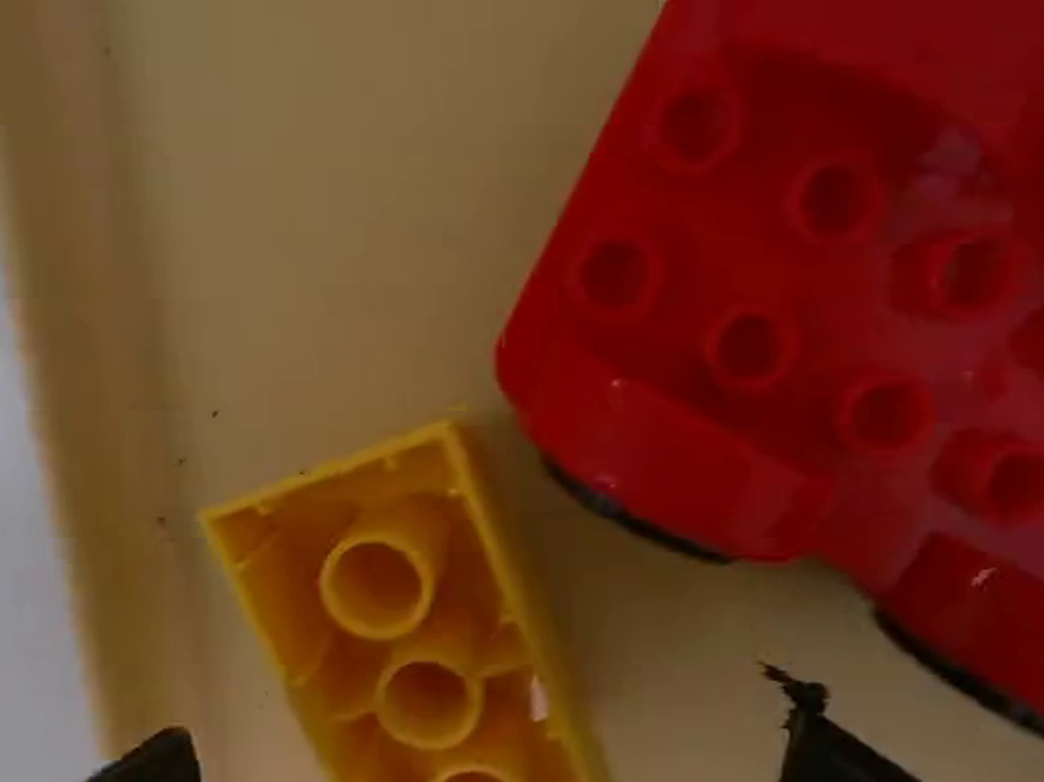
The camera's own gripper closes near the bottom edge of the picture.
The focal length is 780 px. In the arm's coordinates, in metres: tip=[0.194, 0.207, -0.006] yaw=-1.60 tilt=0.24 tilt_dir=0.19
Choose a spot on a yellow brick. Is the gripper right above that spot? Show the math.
Yellow brick: at (554, 743)
Going straight down, the gripper lands at: (492, 748)
Error right in the picture ≈ 0.008 m
Error up in the picture ≈ -0.002 m
Picture right, in the arm's axes = (cos(yaw), sin(yaw)) = (cos(-1.60), sin(-1.60)) = (-0.029, -1.000)
Picture up, in the arm's axes = (-sin(yaw), cos(yaw)) = (1.000, -0.029)
Move = error right × picture right + error up × picture up = 0.008 × (-0.029, -1.000) + (-0.002) × (1.000, -0.029) = (-0.002, -0.008) m
Target = tip + move = (0.194, 0.207) + (-0.002, -0.008) = (0.192, 0.199) m
Distance to move = √((-0.002)² + (-0.008)²) = 0.008 m
Lined up (within 0.02 m)? 0.008 < 0.02, so yes
